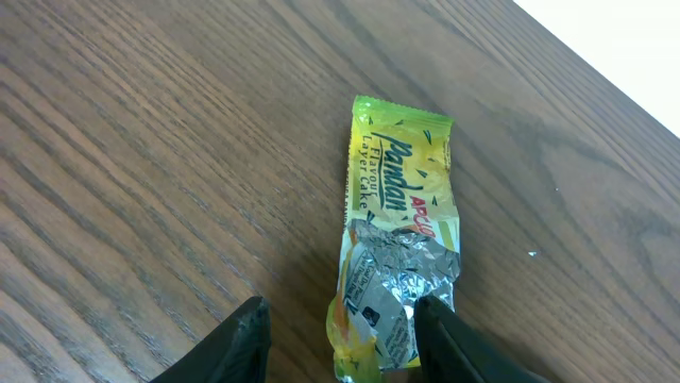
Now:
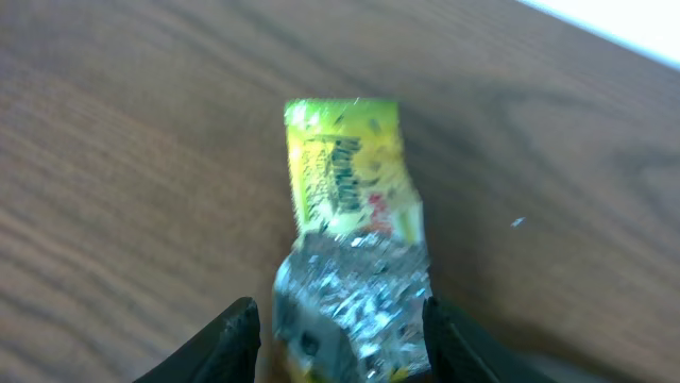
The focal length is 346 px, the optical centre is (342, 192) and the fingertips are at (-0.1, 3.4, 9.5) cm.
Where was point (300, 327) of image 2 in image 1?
[363, 303]
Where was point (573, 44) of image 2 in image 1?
[611, 104]
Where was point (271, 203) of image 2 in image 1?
[323, 183]
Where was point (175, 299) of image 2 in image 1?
[225, 250]
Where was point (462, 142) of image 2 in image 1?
[497, 171]
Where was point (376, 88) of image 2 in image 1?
[435, 102]
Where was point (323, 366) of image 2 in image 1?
[379, 337]
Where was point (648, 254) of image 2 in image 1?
[632, 308]
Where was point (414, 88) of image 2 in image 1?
[468, 111]
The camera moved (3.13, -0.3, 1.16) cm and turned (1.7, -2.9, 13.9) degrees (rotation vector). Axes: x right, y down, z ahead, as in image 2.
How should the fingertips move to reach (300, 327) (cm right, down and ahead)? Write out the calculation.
In image 1: (363, 303)
Lens distortion: small
Corrected for the turn = (363, 303) rotated by (-1.7, 2.9, -13.9) degrees = (409, 304)
Disparity in x = 409 - 300 = 109 px
Pixels from centre = 409 - 342 = 67 px
Depth = (focal length · move right - pixels from centre · move ahead) / disparity = (346 · 3.13 - 67 · 1.16) / 109 = (1082.98 - 77.72) / 109 = 1005.26 / 109 = 9.2 cm
Right of the camera = (x - centre x) · depth / focal length = (300 - 342) · 9.2 / 346 = -1.1 cm
Down from the camera = (y - centre y) · depth / focal length = (327 - 192) · 9.2 / 346 = 3.6 cm
From the fingertips = (right, down, depth) - fingertips = (-1.1, 3.6, 9.2) - (-0.1, 3.4, 9.5) = (-1.0, 0.2, -0.3) cm
Would the fingertips close on that exact spot? yes
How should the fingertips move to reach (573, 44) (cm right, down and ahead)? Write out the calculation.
In image 1: (611, 104)
Lens distortion: small
Corrected for the turn = (611, 104) rotated by (-1.7, 2.9, -13.9) degrees = (608, 46)
Disparity in x = 608 - 573 = 35 px
Pixels from centre = 608 - 342 = 266 px
Depth = (focal length · move right - pixels from centre · move ahead) / disparity = (346 · 3.13 - 266 · 1.16) / 35 = (1082.98 - 308.56) / 35 = 774.42 / 35 = 22.1 cm
Right of the camera ≈ 15.0 cm
Down from the camera ≈ -9.5 cm
From the fingertips = (right, down, depth) - fingertips = (15.0, -9.5, 22.1) - (-0.1, 3.4, 9.5) = (15.1, -12.9, 12.6) cm
Would the fingertips close on that exact spot? no
